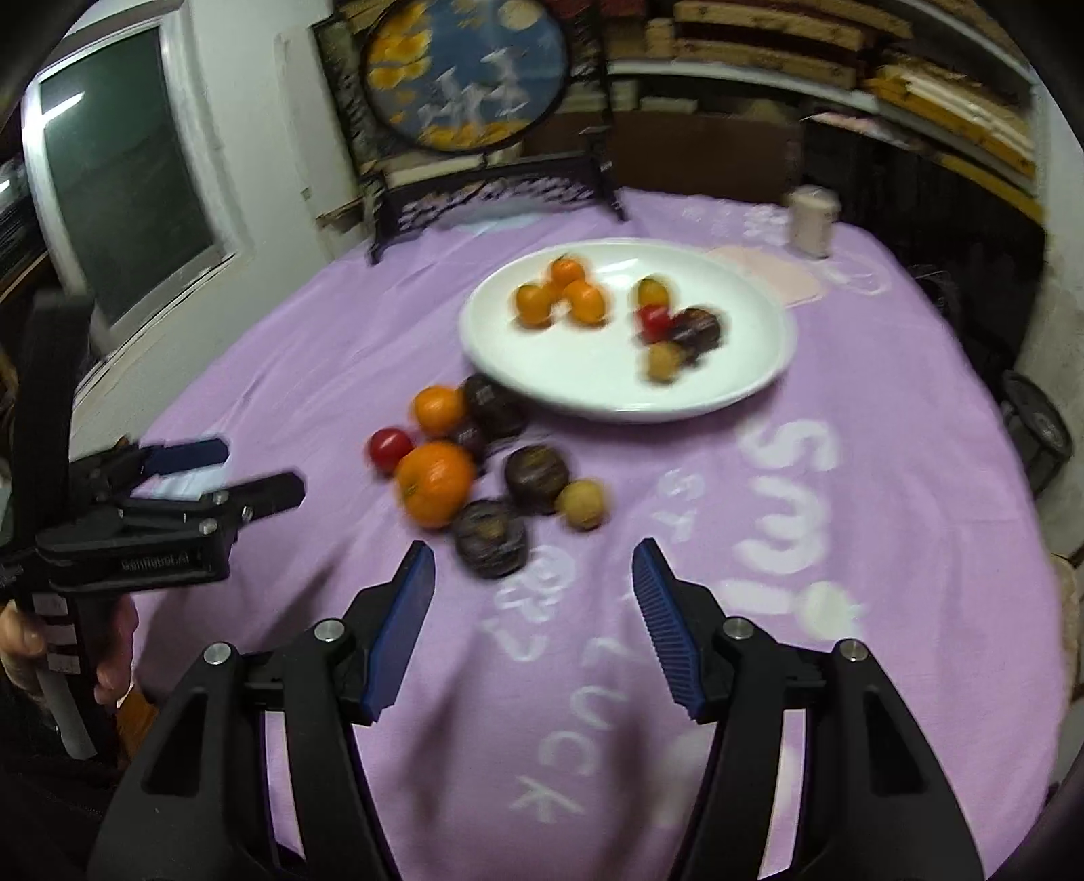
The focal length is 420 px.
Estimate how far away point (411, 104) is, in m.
0.429
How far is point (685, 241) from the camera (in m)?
0.461
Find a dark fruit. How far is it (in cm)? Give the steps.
Pixel: (487, 530)
Edges: (483, 499), (499, 577)
Size in pixels = √((499 − 483)² + (577 − 499)²) = 80 px
True size ≈ 4.0 cm
Distance = focal length × true size / size in pixels = 420 × 4.0 / 80 = 21.0 cm
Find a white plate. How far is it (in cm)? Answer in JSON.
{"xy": [589, 371], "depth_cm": 29.1}
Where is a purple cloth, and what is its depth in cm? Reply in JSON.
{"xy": [856, 500], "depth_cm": 19.1}
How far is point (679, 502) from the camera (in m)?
0.215
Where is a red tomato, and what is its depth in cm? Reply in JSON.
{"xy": [389, 444], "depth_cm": 24.3}
